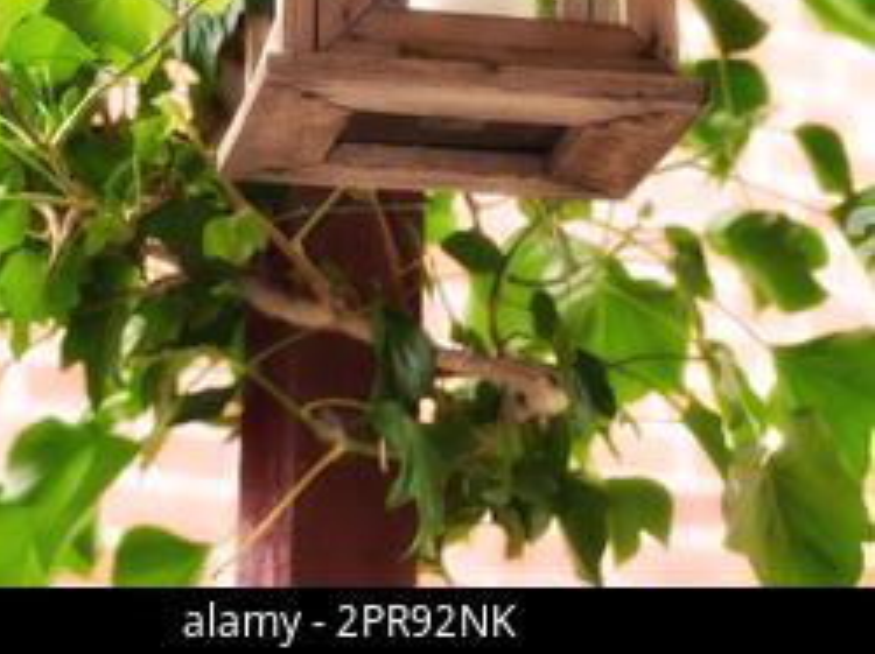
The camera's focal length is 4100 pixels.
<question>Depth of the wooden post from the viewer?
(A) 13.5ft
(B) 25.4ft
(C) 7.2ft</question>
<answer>C</answer>
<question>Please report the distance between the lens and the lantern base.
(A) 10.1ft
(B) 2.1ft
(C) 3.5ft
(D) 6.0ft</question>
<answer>D</answer>
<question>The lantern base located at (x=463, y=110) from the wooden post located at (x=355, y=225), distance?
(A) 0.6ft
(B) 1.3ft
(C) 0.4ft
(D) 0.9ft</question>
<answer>B</answer>
